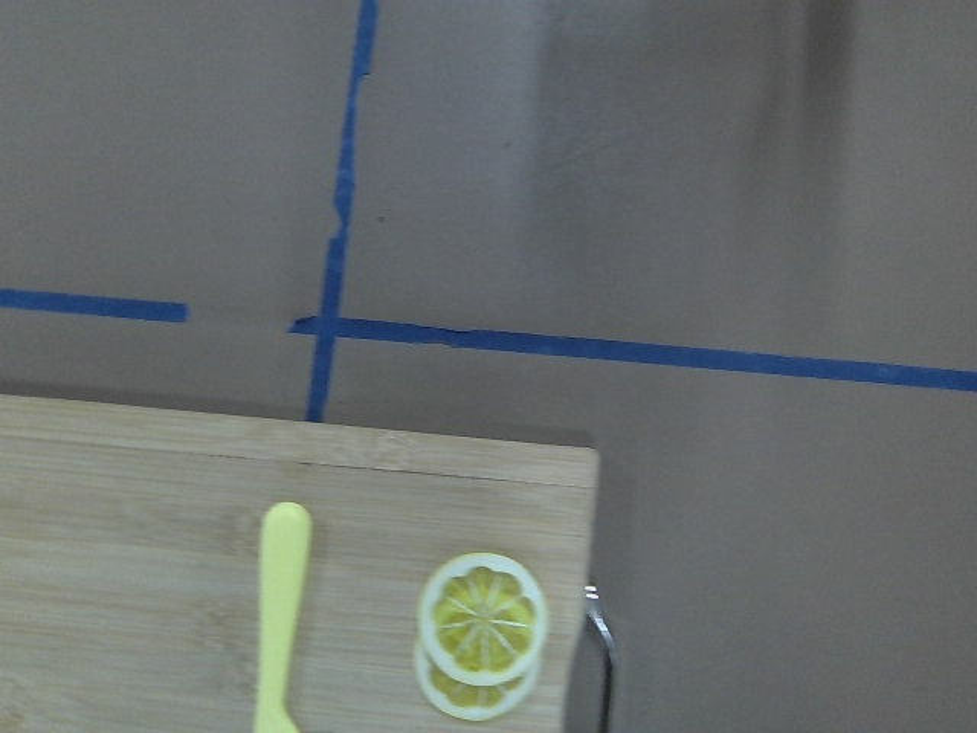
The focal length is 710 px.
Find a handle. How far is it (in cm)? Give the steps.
Location: (286, 530)
Opposite edges: (260, 610), (298, 612)
Size in the image = √((298 - 260)² + (612 - 610)²) = 38 px
True size ≈ 1.7 cm
Depth = focal length · true size / size in the image = 710 · 1.7 / 38 = 31.8 cm
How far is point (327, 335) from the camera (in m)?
0.349
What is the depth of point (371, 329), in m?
0.349
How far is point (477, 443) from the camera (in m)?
0.329
